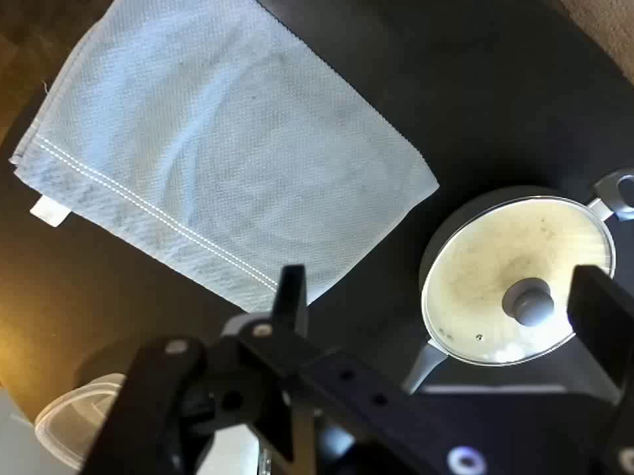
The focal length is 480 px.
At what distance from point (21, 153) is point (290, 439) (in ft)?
2.014

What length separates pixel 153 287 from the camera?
27.47 inches

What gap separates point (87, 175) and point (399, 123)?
0.386 meters

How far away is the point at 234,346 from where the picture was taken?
0.382ft

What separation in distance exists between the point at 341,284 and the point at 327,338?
10.0 centimetres

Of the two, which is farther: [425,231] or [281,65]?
[425,231]

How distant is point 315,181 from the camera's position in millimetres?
632

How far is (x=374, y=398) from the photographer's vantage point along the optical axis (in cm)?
8.5

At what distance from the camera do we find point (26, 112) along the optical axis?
586 mm

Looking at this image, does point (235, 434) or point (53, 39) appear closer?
point (235, 434)

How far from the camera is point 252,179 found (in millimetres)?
625

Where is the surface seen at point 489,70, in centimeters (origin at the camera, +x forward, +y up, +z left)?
(58.1, 20.5, -21.0)

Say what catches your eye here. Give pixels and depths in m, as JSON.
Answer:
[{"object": "lid", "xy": [498, 257], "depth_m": 0.696}]

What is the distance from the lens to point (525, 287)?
0.607 m

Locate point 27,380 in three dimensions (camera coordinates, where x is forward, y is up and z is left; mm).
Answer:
(764, -217, 437)

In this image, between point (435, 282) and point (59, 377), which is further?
point (59, 377)

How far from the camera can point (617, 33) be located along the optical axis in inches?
53.35
